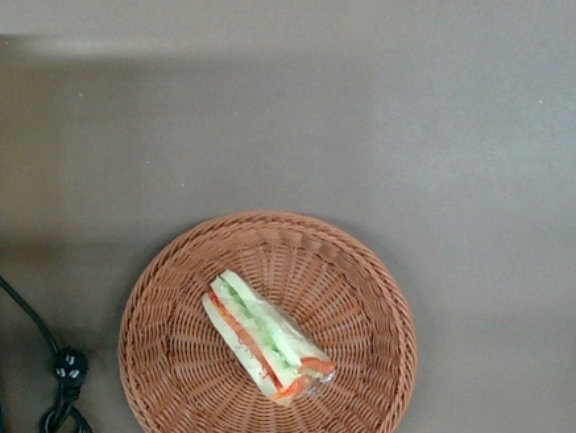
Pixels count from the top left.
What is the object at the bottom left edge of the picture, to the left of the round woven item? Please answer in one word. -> Cable
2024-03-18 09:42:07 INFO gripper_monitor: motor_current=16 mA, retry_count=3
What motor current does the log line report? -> 16 mA
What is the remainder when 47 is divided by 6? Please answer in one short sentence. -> The remainder is 5.
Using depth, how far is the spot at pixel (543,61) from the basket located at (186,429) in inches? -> 20.5 inches
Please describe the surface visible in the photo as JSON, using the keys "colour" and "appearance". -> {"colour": "grey", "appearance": "plain and flat"}
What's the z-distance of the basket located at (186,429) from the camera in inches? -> 20.4 inches
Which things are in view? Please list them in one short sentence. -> A wrapped sandwich, a round woven basket and a black cable are in view.
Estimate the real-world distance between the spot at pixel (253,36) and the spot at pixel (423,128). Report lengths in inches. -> 7.6 inches
